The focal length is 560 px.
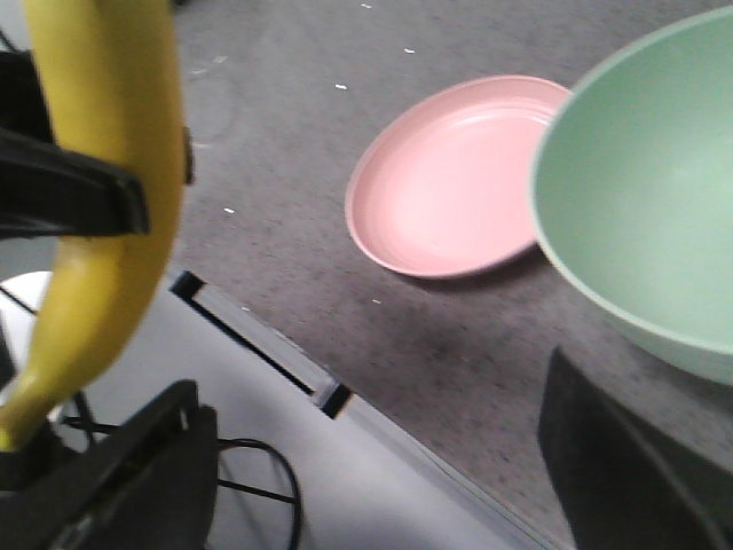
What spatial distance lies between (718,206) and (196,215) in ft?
1.617

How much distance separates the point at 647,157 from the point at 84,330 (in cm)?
31.0

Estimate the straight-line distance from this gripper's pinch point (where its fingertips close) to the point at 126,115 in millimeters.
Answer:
122

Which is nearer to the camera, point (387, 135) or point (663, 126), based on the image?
point (663, 126)

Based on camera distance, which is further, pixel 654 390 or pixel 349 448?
pixel 349 448

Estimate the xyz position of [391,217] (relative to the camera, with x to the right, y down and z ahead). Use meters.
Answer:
(0.023, -0.037, 0.465)

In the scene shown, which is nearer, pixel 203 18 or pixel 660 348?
pixel 660 348

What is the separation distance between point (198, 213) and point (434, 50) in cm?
31.2

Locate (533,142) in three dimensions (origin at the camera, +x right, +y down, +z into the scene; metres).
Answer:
(0.133, -0.093, 0.441)

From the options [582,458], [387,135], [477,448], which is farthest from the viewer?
[387,135]

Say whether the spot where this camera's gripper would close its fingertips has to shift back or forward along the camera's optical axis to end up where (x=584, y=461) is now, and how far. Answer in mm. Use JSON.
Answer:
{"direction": "back", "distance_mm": 22}

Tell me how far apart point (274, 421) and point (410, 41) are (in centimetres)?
114.0

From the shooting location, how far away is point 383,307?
41.9 cm

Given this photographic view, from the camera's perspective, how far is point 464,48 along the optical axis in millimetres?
578

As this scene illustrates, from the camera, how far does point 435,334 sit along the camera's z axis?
0.383 meters

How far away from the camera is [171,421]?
9.5cm

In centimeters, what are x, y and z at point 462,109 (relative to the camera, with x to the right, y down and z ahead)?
(8.7, -13.3, 49.4)

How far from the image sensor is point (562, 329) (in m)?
0.341

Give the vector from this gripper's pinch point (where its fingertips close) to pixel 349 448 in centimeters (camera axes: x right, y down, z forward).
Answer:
(-3.5, 42.0, 125.2)

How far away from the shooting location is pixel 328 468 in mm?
1366

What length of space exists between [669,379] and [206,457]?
0.875ft

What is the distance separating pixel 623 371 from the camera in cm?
31.0

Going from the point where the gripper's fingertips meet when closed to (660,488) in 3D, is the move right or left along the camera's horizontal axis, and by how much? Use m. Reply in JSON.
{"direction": "right", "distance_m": 0.035}

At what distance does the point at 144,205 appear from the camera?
0.613 ft

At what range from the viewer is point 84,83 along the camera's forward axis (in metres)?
0.166

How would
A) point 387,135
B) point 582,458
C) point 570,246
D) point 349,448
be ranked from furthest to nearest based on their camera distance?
1. point 349,448
2. point 387,135
3. point 570,246
4. point 582,458

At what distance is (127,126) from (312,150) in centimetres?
42.9
